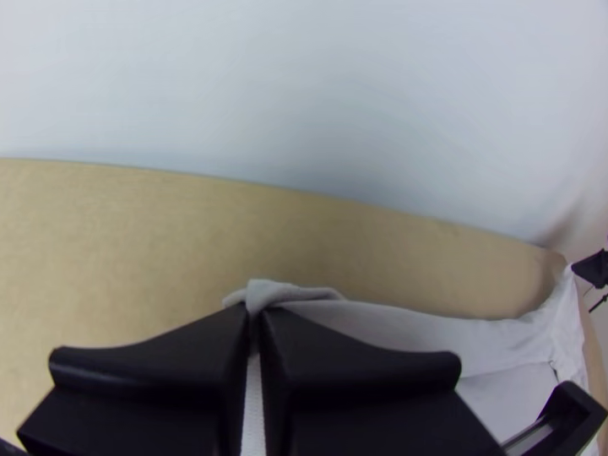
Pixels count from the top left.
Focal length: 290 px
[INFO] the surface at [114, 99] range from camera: 18.4cm.
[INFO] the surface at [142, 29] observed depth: 15.0cm.
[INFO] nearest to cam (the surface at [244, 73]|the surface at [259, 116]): The surface at [244, 73].
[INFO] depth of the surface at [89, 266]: 15.2cm.
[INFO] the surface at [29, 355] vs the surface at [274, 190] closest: The surface at [29, 355].
